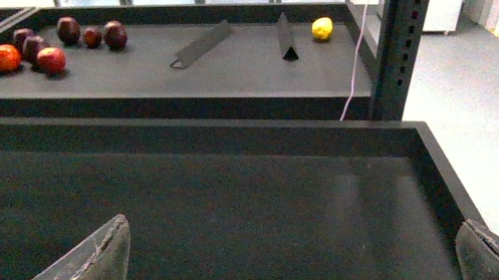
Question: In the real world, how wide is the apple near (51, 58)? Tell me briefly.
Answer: 7.8 centimetres, roughly.

